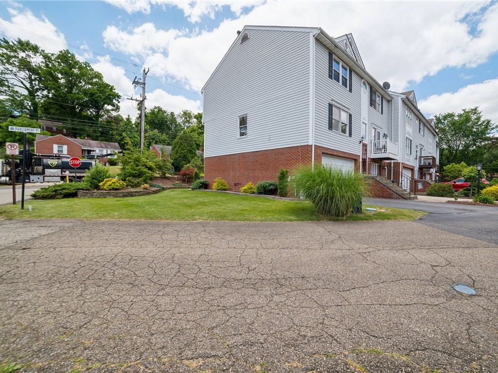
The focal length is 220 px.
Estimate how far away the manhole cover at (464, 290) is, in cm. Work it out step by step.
Edges: (453, 285), (476, 293)
Real span: about 30.9 cm
Span in the image = sqrt((476 - 453)^2 + (293 - 285)^2) = 24 px
Depth = focal length * real span / span in the image = 220 * 30.9 / 24 = 283.2 cm
